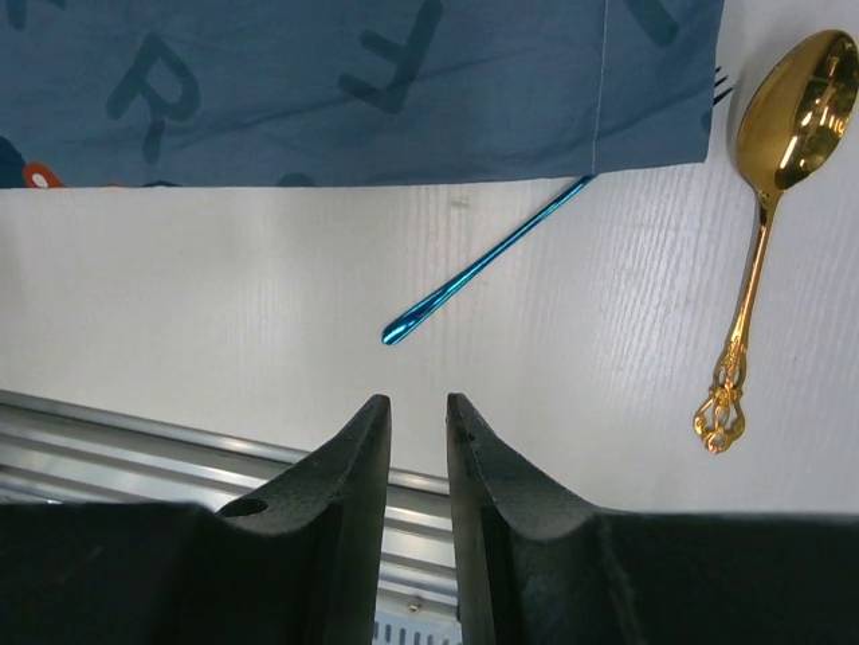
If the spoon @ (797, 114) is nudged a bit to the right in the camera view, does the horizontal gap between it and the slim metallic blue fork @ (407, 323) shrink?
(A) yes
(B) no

B

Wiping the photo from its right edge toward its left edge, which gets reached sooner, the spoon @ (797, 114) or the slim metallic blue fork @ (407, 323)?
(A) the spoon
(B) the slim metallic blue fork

A

